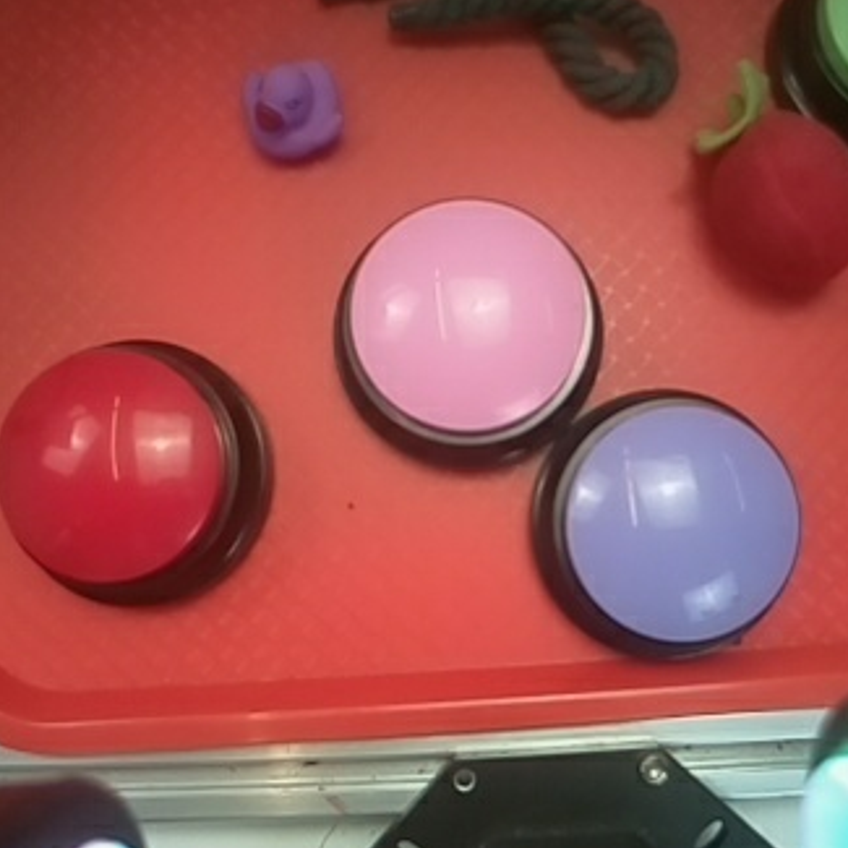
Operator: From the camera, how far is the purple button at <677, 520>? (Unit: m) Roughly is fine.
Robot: 0.26 m
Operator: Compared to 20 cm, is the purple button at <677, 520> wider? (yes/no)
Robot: No
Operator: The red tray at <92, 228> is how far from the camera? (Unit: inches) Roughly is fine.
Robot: 11 in
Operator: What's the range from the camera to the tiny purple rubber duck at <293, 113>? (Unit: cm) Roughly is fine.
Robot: 28 cm
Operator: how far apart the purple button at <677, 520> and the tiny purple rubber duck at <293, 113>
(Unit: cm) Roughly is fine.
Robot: 18 cm
